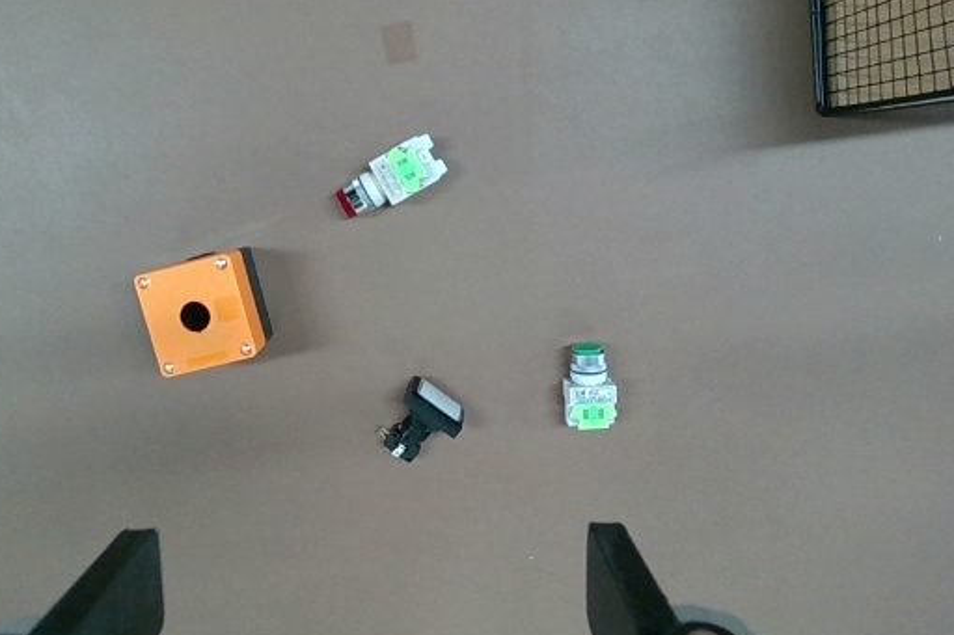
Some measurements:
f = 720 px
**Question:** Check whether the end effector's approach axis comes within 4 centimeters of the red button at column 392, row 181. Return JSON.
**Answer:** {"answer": false}

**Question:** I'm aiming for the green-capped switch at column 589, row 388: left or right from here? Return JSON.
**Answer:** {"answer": "right"}

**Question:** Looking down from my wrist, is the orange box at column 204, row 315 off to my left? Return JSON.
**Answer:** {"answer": true}

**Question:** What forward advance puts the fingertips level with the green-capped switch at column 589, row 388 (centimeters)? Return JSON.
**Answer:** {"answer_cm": 39.1}

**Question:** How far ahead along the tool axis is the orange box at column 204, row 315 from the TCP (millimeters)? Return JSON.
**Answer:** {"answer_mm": 356}

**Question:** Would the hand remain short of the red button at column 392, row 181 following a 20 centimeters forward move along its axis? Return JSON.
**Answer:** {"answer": true}

